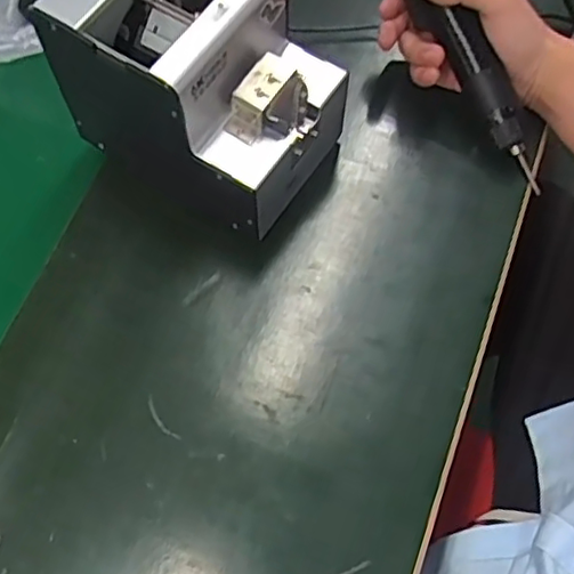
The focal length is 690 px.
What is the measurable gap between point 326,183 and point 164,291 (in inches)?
7.49

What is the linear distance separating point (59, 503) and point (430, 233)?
345 mm

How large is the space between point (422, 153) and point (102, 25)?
0.27 meters

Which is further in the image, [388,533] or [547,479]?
[547,479]

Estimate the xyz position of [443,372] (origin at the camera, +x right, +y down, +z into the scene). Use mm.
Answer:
(115, 64, 503)

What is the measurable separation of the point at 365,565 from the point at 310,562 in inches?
1.42

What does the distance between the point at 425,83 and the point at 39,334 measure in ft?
1.19

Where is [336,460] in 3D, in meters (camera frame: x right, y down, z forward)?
(0.034, 0.122, 0.474)

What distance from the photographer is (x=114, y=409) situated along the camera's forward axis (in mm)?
490

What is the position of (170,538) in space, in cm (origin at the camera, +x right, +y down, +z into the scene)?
(-7.9, 17.0, 45.3)

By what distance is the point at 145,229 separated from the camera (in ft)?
1.82

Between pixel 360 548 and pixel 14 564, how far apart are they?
0.762 ft

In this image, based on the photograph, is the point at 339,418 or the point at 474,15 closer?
the point at 339,418

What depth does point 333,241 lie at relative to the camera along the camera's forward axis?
1.806 ft

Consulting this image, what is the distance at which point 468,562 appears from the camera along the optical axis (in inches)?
21.69

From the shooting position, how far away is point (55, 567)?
0.45 metres

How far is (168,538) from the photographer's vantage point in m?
0.45

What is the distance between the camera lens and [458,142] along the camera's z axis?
23.56 inches

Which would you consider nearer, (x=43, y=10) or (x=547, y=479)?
(x=43, y=10)

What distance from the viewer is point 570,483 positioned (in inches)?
23.20

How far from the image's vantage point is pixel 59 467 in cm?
47.5

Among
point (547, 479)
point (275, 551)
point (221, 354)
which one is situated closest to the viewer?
point (275, 551)

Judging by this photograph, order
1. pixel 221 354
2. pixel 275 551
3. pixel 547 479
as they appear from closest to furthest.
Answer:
pixel 275 551 < pixel 221 354 < pixel 547 479
